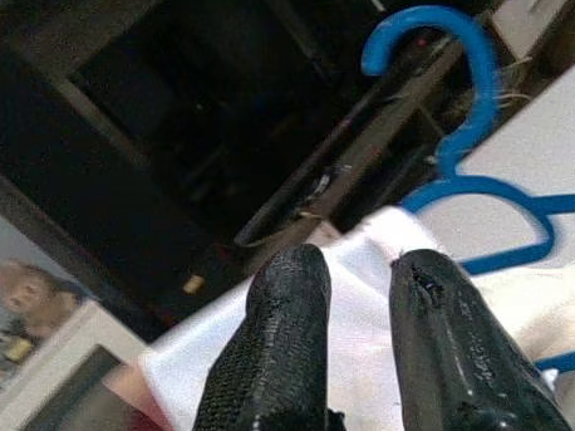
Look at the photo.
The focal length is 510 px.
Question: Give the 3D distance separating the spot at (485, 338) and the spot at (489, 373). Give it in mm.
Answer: Roughly 6 mm in a straight line.

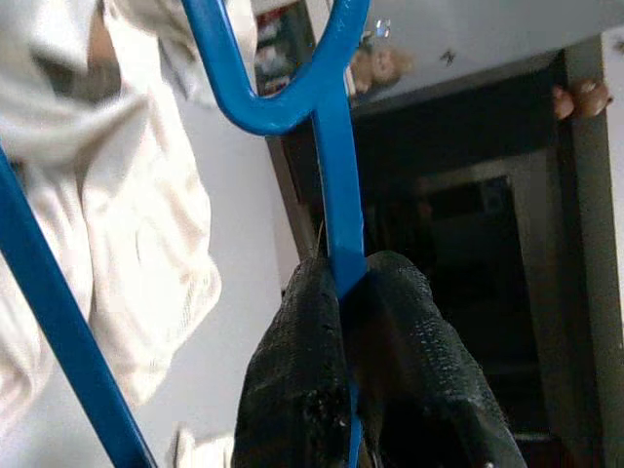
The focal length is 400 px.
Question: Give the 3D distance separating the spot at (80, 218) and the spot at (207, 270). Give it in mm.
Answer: Roughly 221 mm in a straight line.

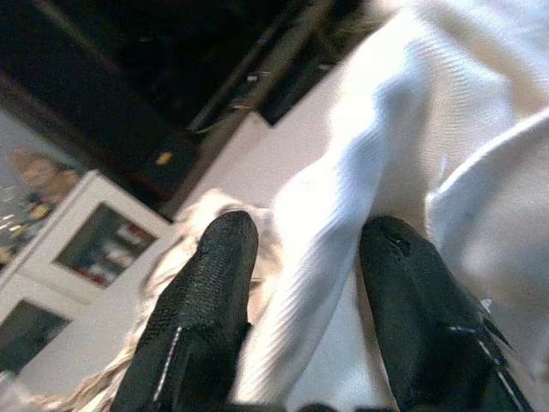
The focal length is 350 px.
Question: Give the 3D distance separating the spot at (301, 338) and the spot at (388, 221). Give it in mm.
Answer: Roughly 39 mm in a straight line.

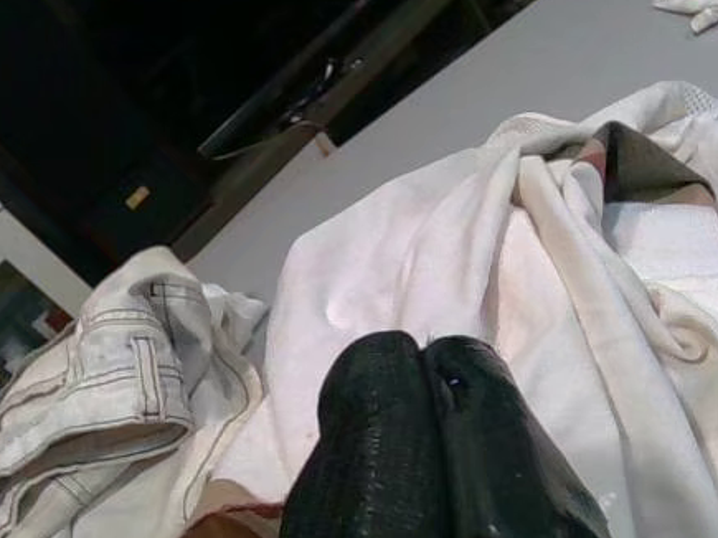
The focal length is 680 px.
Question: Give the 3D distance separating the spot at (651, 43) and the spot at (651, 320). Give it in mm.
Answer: Roughly 389 mm in a straight line.

